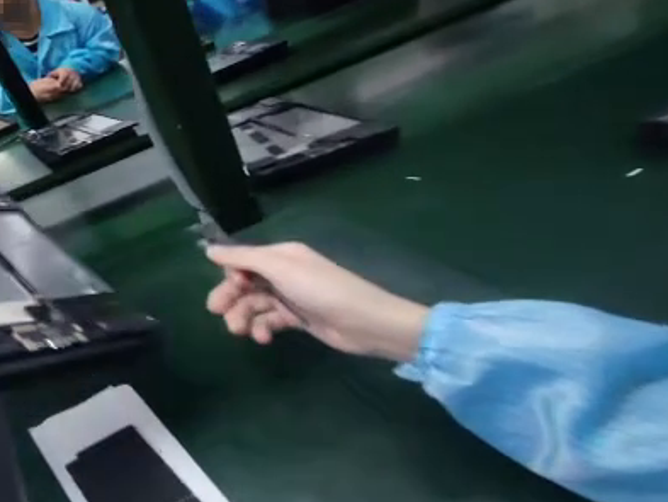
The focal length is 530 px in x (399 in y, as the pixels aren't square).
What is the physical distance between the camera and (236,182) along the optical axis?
490mm

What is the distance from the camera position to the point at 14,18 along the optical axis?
109.7 centimetres

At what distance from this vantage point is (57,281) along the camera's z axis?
11.90 inches

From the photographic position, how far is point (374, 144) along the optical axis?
0.638 metres

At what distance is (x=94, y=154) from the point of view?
78.0cm

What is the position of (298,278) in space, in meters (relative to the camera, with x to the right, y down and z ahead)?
(-0.016, 0.021, 0.332)

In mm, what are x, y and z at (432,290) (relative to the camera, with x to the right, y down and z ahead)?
(60, 36, 475)

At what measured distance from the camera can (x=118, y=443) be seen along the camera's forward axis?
33.4 cm

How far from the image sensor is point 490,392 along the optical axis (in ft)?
0.962

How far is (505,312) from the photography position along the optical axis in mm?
318

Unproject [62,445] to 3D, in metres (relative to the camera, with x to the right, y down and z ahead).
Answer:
(-0.155, 0.173, 0.326)

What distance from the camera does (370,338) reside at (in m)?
0.335
